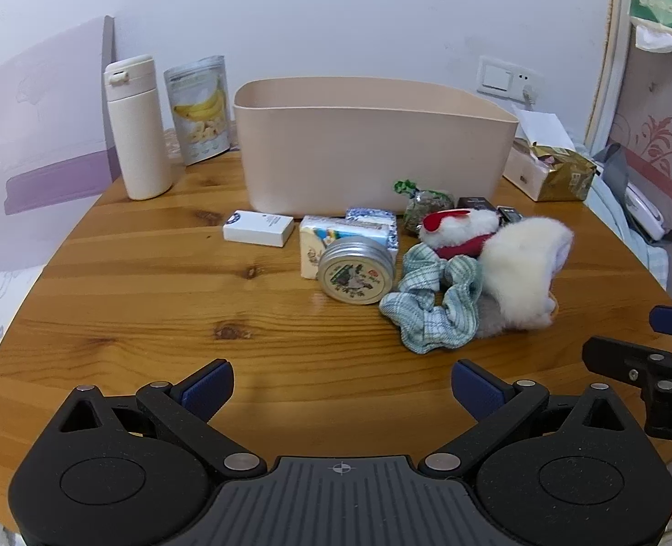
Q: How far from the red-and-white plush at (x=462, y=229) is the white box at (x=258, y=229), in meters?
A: About 0.176 m.
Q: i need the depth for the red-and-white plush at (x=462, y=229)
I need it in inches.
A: Looks like 10.1 in.
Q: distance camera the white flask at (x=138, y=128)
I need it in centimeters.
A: 32.1 cm from the camera.
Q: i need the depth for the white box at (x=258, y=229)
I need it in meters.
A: It's about 0.300 m away.
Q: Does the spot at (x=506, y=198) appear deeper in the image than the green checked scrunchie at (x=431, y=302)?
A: Yes.
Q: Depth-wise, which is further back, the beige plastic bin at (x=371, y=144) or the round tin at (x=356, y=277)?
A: I'd go with the beige plastic bin.
